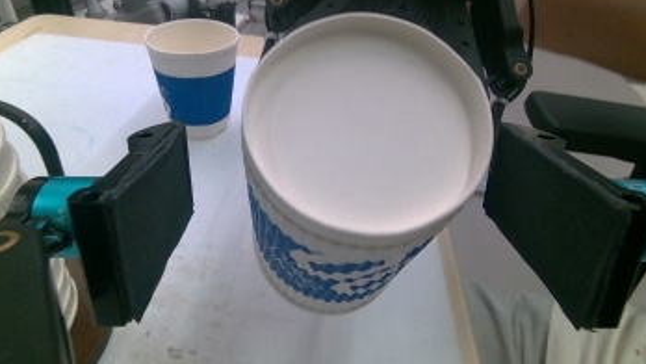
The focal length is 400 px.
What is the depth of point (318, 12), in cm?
17.8
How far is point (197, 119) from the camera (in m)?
0.363
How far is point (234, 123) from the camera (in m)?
0.407
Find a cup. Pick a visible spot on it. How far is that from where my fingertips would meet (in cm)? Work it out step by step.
Where the fingertips would meet: at (337, 167), depth ≈ 11.4 cm
Cup: at (197, 36), depth ≈ 37.7 cm
Forward = object depth − fingertip depth = 37.7 − 11.4 = 26.3 cm
Right of the fingertips ≈ -10.8 cm
Down from the fingertips ≈ -10.5 cm
Total distance = √(forward² + right² + down²) = √(26.3² + (-10.8)² + (-10.5)²) = 30.3 cm
